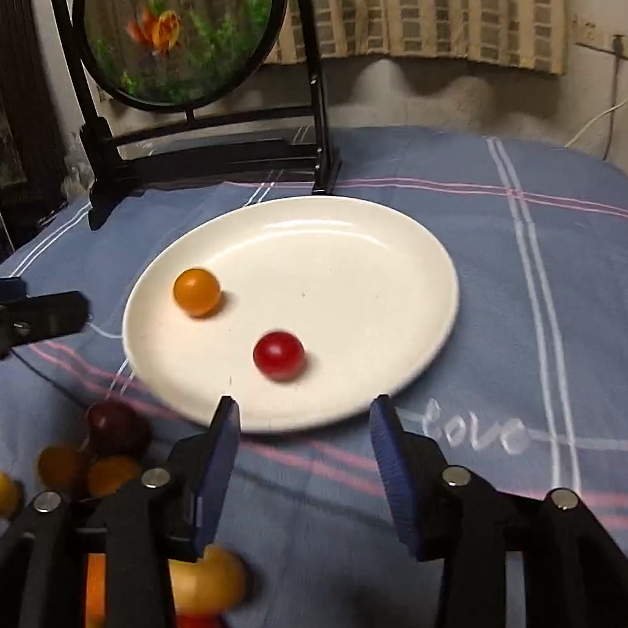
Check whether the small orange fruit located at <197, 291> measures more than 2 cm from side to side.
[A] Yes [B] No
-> A
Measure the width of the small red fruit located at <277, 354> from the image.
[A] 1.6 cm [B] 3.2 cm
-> B
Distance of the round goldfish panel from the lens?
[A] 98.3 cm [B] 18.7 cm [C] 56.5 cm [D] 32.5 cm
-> D
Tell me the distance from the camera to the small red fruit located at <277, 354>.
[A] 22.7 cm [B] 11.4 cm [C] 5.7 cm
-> A
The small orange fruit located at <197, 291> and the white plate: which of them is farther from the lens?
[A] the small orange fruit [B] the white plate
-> B
